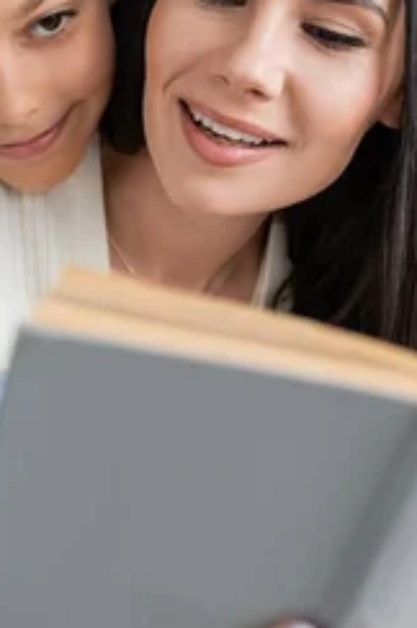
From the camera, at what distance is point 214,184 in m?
1.04

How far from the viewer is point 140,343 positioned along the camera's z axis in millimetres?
603

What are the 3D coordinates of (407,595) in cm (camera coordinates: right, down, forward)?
(9, 12, 72)

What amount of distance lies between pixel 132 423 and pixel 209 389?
0.12ft

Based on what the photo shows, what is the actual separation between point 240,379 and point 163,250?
59 centimetres

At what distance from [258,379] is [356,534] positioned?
0.11 metres

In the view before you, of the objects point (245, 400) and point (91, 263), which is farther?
point (91, 263)

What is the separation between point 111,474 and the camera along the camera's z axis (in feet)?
2.18

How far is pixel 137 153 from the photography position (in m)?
1.20

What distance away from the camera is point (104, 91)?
3.78ft

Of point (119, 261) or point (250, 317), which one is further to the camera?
point (119, 261)

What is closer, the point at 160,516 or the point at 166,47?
the point at 160,516

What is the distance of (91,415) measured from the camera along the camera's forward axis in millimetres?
636

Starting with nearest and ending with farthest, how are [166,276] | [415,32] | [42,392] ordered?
[42,392] → [415,32] → [166,276]

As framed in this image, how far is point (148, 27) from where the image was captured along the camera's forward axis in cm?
110

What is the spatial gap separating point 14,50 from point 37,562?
0.49 metres

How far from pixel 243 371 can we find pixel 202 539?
111mm

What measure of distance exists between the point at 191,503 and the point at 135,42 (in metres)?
0.53

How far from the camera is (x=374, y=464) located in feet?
2.14

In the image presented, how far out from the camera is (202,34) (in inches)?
40.5

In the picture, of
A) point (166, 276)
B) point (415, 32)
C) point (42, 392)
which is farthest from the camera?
point (166, 276)

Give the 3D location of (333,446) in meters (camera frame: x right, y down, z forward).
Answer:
(0.05, 0.05, 0.65)

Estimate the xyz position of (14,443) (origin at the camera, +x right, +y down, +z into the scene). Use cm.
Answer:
(-8, 5, 64)
